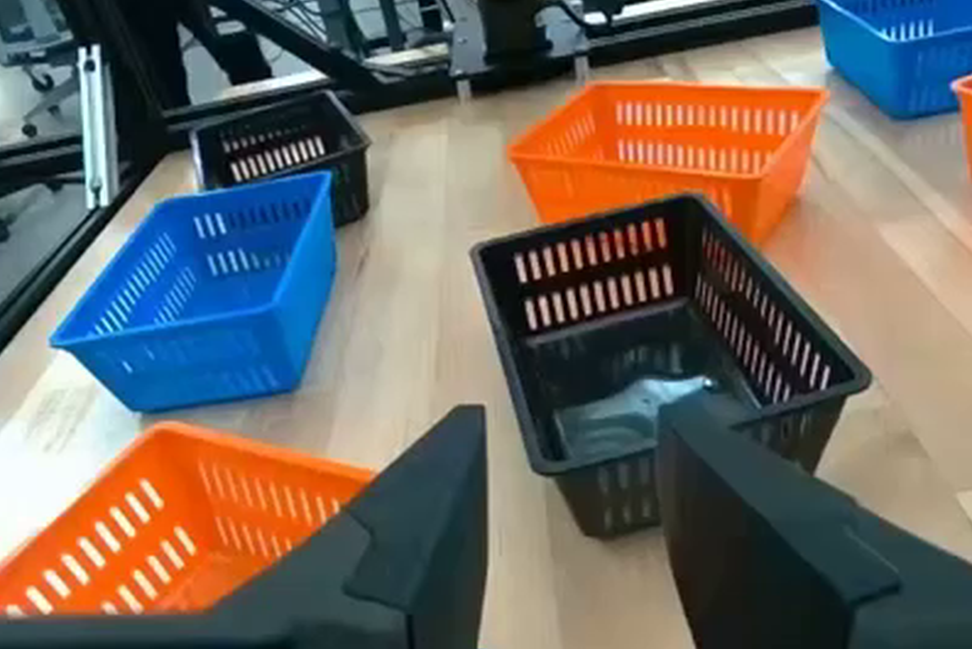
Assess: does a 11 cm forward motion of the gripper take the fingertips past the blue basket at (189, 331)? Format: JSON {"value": false}
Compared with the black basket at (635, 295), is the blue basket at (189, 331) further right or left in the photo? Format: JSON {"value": "left"}
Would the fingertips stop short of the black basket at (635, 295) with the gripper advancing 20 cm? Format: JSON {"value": true}
